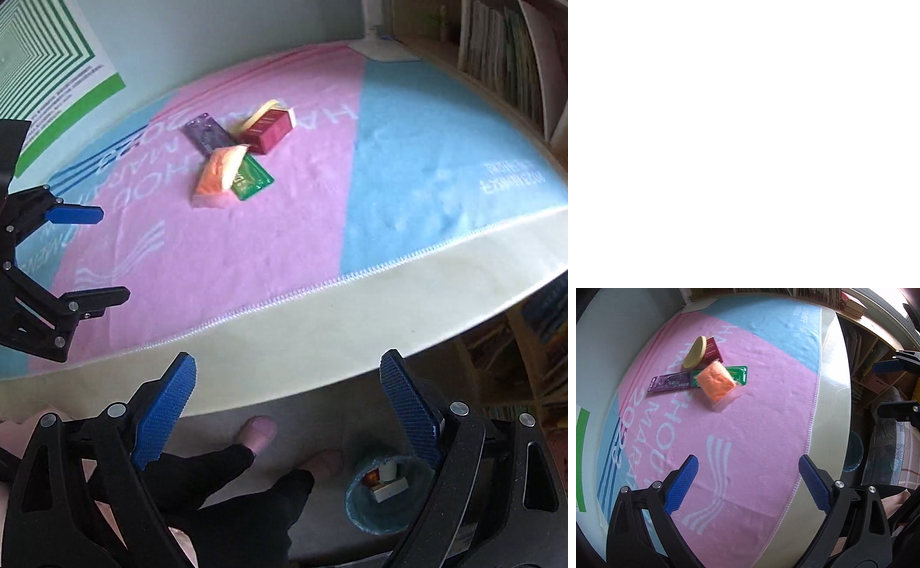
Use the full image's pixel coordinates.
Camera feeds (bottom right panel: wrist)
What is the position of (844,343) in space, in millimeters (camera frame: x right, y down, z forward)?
(242, -197, 224)

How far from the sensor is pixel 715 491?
166mm

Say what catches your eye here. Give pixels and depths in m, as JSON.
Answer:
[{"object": "orange packet", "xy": [717, 383], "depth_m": 0.190}, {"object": "purple packet", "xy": [669, 383], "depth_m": 0.229}, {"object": "green packet", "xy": [741, 374], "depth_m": 0.215}, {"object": "towel", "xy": [748, 417], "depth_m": 0.193}, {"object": "maroon box", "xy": [712, 349], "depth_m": 0.209}, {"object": "tan round disc", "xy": [694, 352], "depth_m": 0.218}]

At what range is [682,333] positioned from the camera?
29.6 cm

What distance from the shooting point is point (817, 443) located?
0.170m

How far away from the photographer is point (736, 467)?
173 millimetres

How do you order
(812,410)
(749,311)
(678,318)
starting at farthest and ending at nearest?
(678,318)
(749,311)
(812,410)

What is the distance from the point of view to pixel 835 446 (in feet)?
0.541

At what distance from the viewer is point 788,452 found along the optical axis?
171 millimetres

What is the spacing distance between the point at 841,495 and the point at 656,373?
0.390 metres

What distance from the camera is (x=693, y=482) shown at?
17.2 cm

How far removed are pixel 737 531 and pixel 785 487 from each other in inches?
3.83

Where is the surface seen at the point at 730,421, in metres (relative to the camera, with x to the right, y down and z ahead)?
(-0.027, -0.001, 0.194)

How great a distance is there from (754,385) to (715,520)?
8.62 inches

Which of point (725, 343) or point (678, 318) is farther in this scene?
point (678, 318)

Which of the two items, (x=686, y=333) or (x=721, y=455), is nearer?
(x=721, y=455)

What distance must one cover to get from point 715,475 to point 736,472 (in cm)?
3.0

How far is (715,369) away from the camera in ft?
0.628
